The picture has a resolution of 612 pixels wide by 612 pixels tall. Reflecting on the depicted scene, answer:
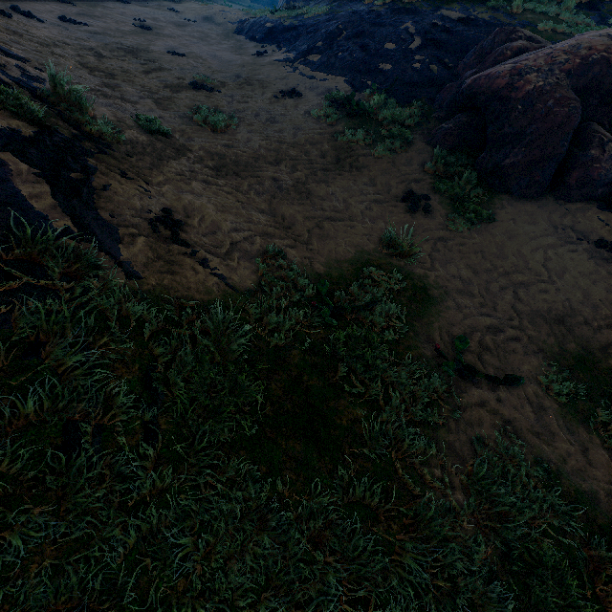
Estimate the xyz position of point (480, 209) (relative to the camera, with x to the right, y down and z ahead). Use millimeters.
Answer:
(3331, -1834, 5840)

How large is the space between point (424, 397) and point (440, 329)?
120cm

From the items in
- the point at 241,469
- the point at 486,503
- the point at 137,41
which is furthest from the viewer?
the point at 137,41

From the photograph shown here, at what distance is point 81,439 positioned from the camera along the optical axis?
1407mm

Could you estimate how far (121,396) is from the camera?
5.16 feet

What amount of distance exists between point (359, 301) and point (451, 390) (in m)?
1.33

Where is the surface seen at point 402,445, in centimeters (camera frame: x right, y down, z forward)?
(74, 107, 236)

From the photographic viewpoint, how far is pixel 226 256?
3.26 meters

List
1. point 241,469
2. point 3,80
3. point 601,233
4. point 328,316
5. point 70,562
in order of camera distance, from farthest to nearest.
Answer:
point 601,233
point 3,80
point 328,316
point 241,469
point 70,562

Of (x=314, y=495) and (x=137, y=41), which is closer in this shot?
(x=314, y=495)

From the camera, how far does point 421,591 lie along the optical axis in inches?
63.1

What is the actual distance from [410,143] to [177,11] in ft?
58.7

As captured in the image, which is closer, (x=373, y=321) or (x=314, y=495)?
(x=314, y=495)

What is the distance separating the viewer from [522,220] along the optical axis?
231 inches

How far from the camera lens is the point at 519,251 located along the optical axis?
532cm

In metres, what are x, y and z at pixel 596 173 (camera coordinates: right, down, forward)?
(5.65, -2.58, 5.96)

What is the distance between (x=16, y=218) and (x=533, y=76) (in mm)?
8487

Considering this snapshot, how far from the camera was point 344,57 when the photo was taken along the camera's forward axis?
10.7 metres

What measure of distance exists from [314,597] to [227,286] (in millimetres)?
2259

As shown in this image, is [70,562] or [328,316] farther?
[328,316]

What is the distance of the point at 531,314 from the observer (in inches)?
171

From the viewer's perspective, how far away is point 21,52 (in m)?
5.51

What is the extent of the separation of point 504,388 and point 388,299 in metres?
1.56
